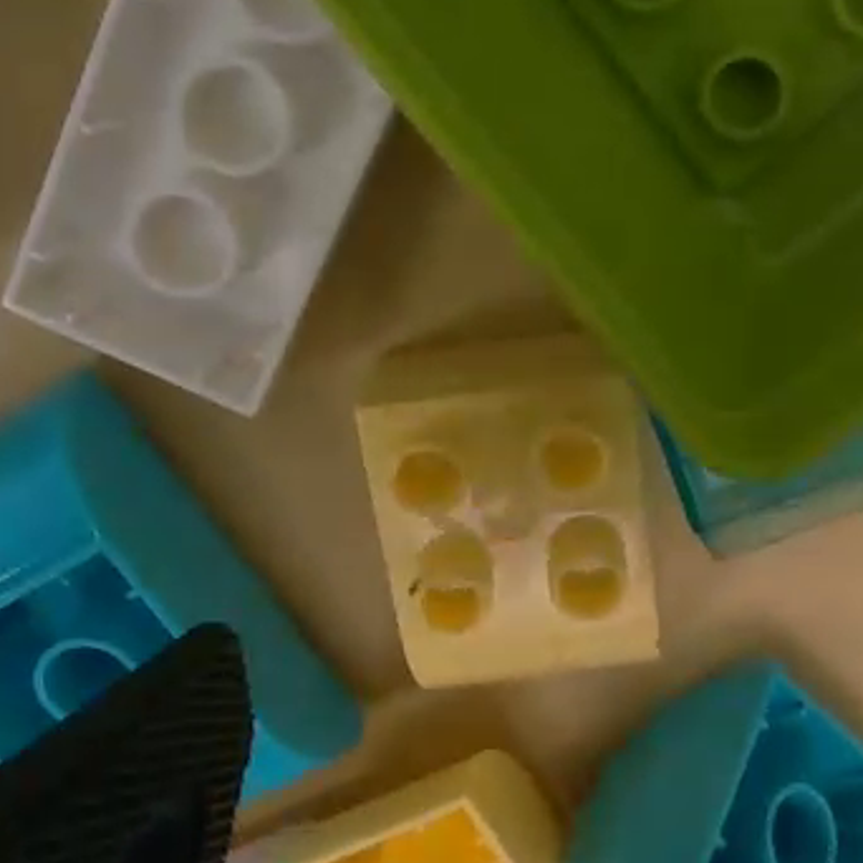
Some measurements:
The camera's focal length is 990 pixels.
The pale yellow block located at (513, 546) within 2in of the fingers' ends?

Yep.

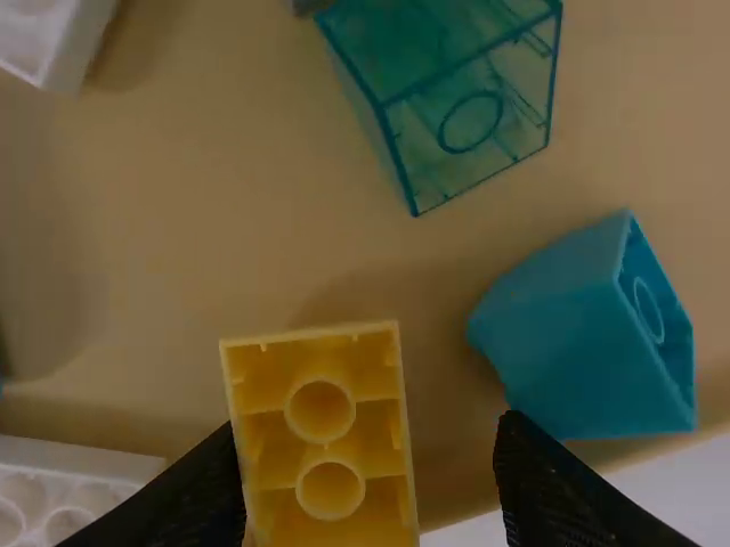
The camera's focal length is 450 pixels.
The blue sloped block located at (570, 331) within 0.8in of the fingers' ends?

Nope.

